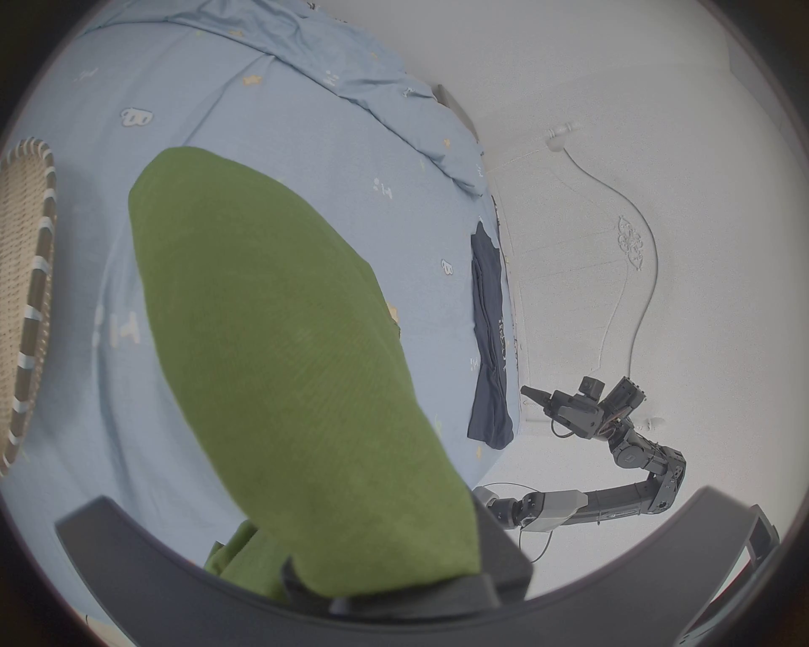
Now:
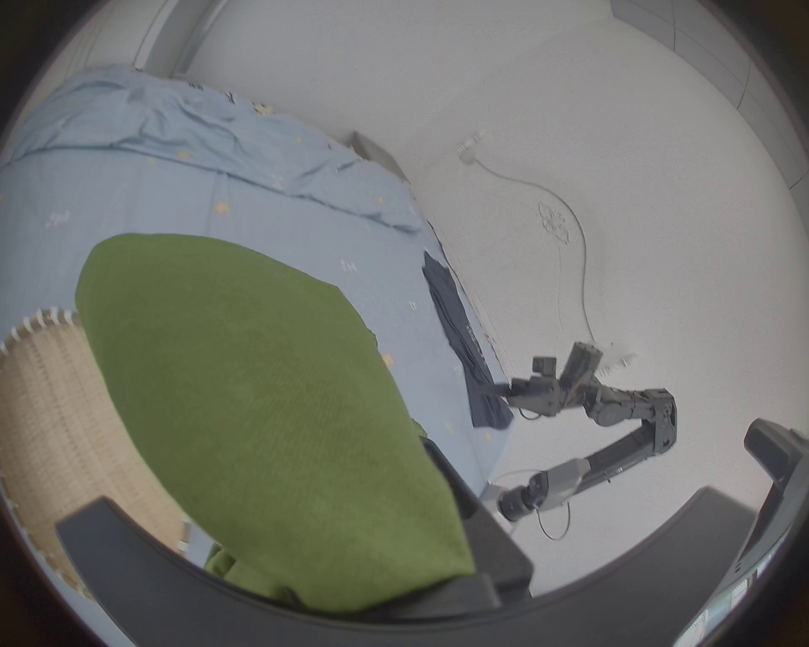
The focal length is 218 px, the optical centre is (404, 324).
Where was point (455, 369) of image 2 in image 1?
[471, 361]
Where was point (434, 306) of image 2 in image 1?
[471, 281]
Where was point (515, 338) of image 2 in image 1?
[545, 353]
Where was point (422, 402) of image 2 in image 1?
[417, 386]
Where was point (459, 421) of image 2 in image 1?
[453, 426]
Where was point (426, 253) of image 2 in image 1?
[480, 224]
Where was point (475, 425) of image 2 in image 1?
[470, 435]
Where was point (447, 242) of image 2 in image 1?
[506, 224]
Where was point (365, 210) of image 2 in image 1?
[426, 146]
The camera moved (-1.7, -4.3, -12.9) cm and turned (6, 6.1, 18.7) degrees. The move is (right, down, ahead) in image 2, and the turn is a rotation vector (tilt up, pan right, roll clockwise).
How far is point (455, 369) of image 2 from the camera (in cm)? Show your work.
In image 1: (471, 361)
Lens distortion: small
Corrected for the turn = (471, 361) rotated by (-6, -6.1, -18.7) degrees = (459, 363)
Parallax in y = 363 - 369 = -6 px, too small to triangulate
Estimated depth ≈ 67.2 cm
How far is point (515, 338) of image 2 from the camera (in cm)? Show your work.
In image 1: (545, 353)
Lens distortion: too large to triangulate
Estimated depth ≈ 98.4 cm
